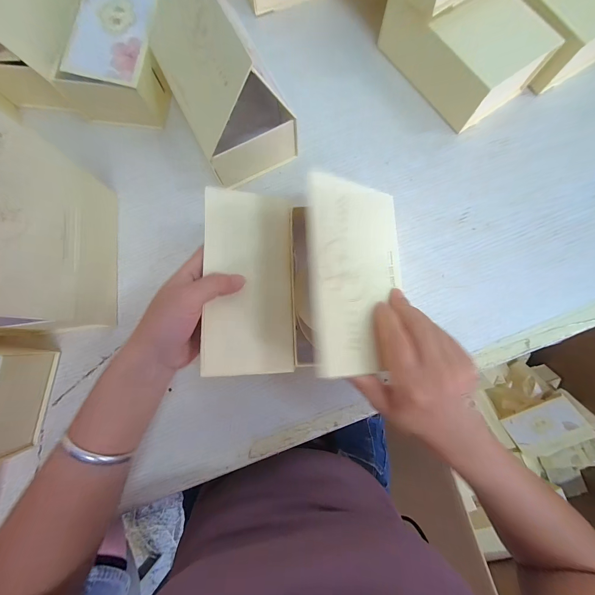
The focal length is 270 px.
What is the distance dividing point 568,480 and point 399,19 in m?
1.25

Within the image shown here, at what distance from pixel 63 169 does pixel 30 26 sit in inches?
6.49

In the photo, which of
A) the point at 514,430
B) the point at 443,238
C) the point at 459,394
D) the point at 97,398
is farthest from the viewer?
the point at 514,430

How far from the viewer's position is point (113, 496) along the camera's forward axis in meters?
0.23

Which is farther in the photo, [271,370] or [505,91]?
[505,91]

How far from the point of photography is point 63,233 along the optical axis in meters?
0.25

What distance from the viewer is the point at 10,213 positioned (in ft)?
0.69

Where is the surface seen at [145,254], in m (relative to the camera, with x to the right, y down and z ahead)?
(-0.178, -0.051, 0.319)

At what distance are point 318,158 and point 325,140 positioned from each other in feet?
0.09

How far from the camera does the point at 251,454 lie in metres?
0.28

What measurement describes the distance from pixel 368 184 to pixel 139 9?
0.32 meters

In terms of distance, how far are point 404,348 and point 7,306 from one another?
0.29 m

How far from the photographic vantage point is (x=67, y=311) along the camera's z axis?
247 mm

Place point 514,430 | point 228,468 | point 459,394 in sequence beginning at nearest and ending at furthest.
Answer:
point 459,394
point 228,468
point 514,430

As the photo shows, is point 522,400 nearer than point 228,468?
No

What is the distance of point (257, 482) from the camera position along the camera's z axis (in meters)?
0.32

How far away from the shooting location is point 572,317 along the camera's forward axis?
0.966ft

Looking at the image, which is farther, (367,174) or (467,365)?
(367,174)

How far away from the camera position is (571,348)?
2.494ft

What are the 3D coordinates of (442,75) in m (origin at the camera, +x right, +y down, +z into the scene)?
(0.162, -0.248, 0.305)

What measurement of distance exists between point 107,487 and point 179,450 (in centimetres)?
6.7

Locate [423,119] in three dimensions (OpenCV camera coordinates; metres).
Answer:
(0.153, -0.217, 0.332)

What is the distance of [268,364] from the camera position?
0.752ft
